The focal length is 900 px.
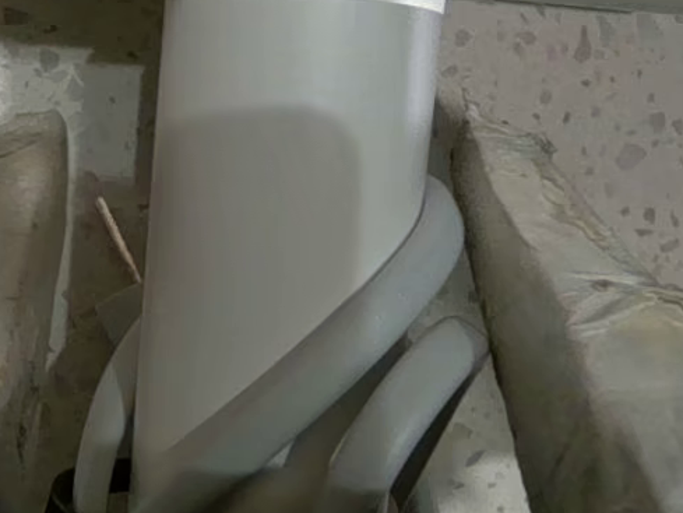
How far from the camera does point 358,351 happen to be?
0.341 ft

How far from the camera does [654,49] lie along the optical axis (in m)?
0.174

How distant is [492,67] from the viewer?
162mm

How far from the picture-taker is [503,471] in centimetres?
18.4

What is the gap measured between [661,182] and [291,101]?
104mm

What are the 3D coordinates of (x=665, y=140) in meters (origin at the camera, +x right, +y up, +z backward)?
(0.060, 0.022, -0.180)

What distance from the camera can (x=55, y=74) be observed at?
0.137m

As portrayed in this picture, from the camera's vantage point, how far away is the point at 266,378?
10.3 cm

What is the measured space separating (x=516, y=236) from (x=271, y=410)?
0.121 feet

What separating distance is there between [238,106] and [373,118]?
1.6cm

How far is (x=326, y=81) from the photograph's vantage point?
0.101 metres

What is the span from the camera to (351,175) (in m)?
0.103

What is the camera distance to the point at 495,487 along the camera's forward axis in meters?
0.184

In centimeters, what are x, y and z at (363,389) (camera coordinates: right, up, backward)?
(0.2, -1.5, -10.8)

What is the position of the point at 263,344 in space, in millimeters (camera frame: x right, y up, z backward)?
(-9, -10, -103)
